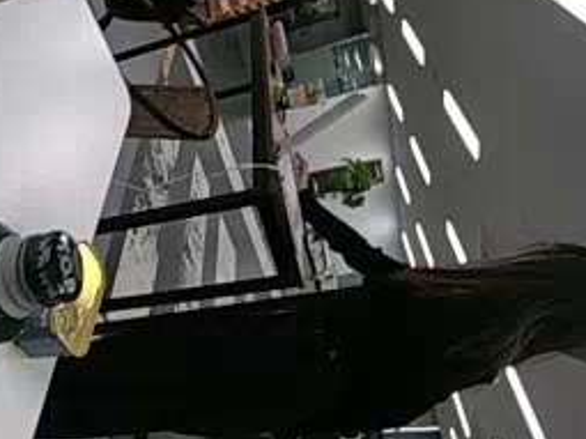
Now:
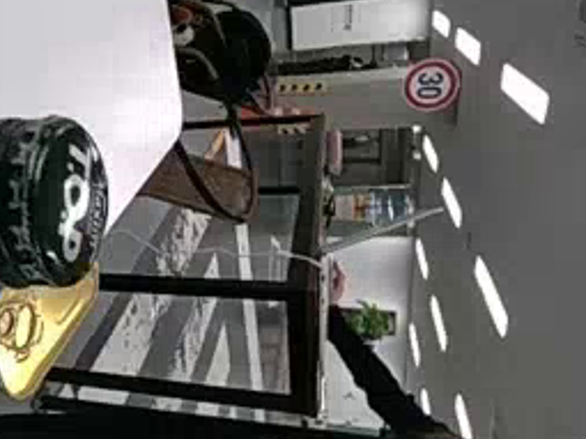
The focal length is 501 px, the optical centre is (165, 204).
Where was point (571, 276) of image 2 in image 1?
[528, 90]
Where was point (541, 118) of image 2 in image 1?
out of view
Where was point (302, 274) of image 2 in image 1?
[263, 180]
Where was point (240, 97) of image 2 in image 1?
[179, 16]
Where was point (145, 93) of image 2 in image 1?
[95, 99]
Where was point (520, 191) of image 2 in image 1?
[473, 18]
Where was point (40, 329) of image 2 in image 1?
[79, 316]
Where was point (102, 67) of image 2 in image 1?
[59, 107]
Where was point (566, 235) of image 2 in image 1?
[519, 52]
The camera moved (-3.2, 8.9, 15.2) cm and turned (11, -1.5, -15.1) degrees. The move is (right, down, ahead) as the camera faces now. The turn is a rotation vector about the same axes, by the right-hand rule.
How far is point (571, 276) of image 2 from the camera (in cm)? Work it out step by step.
Match in image 1: (528, 90)
Lens distortion: small
Without the rotation = (528, 90) rotated by (-11, 1.5, 15.1) degrees = (551, 286)
Disparity in x = 551 − 571 = -20 px
Pixels from centre = 551 − 165 = 386 px
Depth = (focal length × move right − pixels from centre × move ahead) ÷ disparity = (501 × (-3.2) − 386 × 15.2) ÷ (-20) = (-1603.2 − 5867.2) ÷ (-20) = -7470.4 ÷ (-20) = 373.5 cm
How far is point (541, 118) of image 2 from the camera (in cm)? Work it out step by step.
Match in image 1: out of view, so can't triangulate
Depth by eye ≈ 403.4 cm
